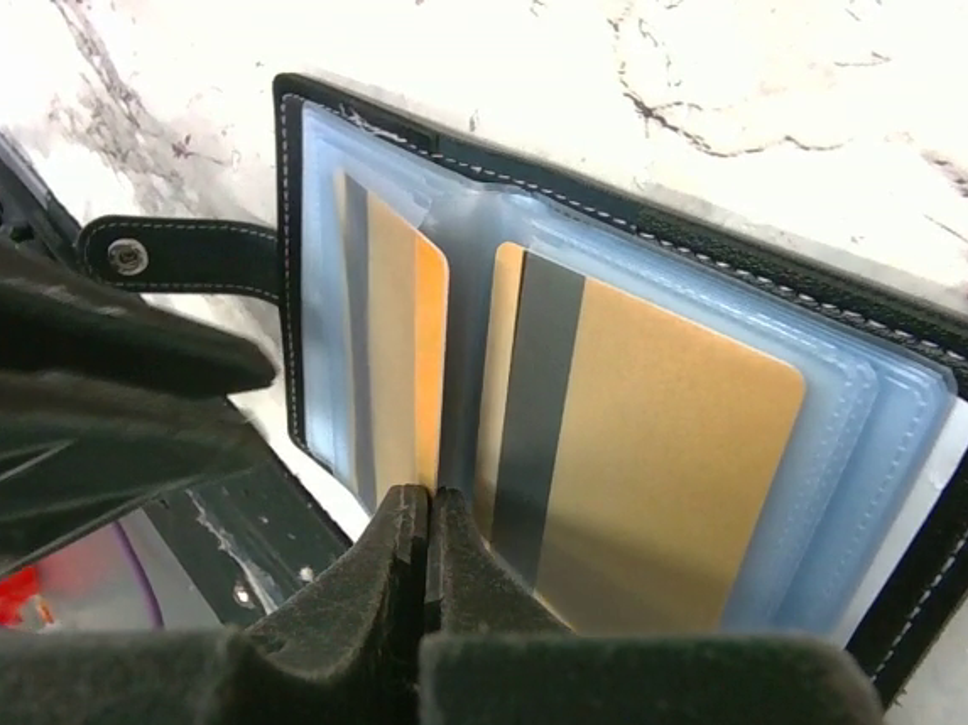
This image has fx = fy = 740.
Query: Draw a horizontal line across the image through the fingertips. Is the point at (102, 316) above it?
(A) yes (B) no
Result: A
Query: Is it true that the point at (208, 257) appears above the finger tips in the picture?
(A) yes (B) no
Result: A
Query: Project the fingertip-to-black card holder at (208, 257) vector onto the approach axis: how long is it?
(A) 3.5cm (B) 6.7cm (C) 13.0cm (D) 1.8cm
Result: B
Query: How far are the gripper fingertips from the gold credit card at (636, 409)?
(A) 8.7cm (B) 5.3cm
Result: B
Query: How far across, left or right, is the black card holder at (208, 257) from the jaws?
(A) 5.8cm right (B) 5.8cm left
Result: B
